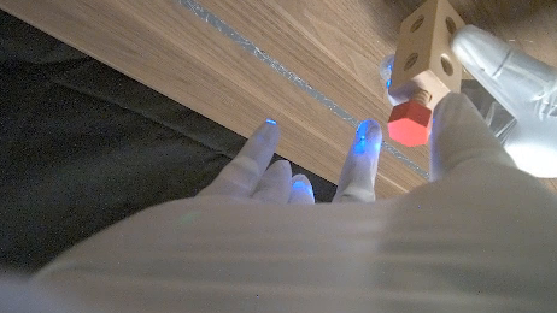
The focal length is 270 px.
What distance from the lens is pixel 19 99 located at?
1.547ft

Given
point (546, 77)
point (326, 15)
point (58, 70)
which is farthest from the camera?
point (58, 70)

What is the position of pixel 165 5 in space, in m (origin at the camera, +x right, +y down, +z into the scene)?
(-0.129, -0.164, 0.360)

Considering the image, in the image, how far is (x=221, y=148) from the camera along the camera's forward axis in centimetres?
60.8

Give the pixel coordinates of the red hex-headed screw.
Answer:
(410, 124)

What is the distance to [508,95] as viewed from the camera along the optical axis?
15.0 centimetres

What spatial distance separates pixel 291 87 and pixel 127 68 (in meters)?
0.291

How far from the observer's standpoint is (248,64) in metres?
0.408

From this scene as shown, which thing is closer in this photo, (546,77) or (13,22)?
(546,77)

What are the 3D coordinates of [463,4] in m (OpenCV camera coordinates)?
(0.173, -0.131, 0.236)

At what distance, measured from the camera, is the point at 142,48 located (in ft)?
1.482

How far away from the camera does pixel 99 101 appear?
0.518m

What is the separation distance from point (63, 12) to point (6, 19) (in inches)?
4.25

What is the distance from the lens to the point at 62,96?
496 millimetres

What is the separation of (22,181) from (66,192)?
1.96 inches

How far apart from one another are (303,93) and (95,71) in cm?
35.5

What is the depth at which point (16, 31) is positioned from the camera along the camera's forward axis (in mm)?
480

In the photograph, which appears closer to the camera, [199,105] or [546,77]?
[546,77]
